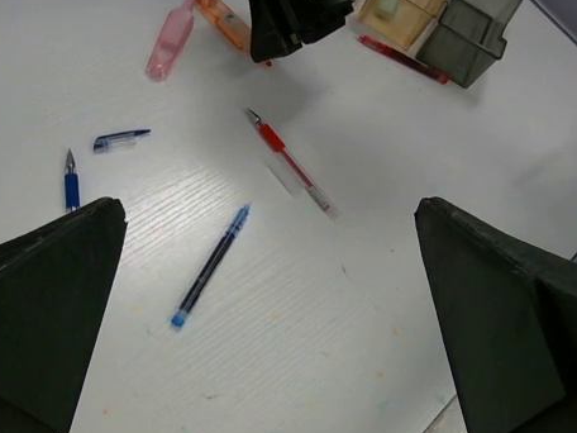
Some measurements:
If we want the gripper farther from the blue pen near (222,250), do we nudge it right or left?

right

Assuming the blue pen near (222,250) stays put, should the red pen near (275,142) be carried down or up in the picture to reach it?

down

